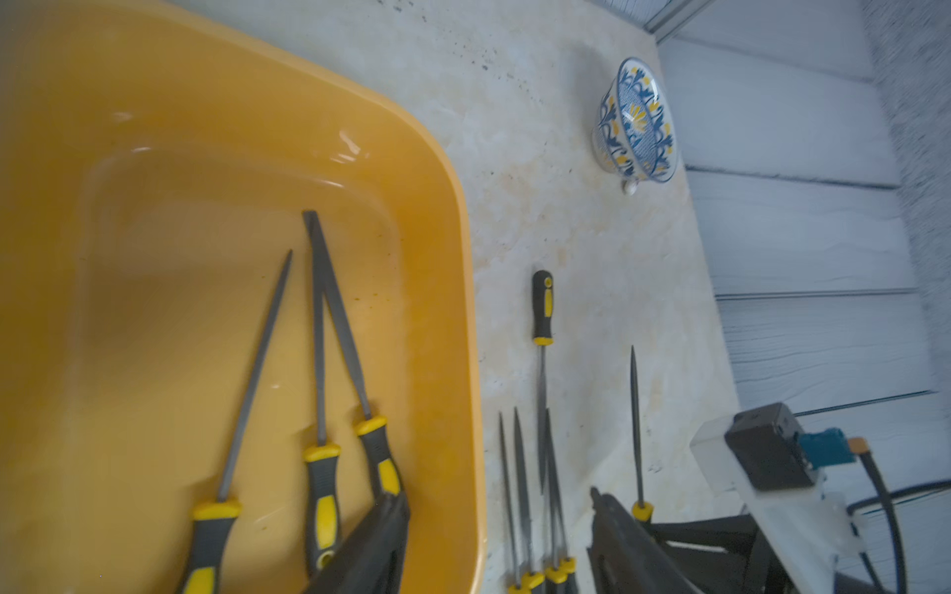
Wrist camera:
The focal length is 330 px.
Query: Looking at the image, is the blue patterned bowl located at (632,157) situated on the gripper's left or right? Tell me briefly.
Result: Should be right.
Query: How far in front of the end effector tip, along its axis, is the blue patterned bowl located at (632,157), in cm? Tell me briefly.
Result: 30.8 cm ahead.
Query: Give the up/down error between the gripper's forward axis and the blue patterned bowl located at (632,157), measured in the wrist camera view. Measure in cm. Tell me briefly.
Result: Estimate: 6.5 cm up.
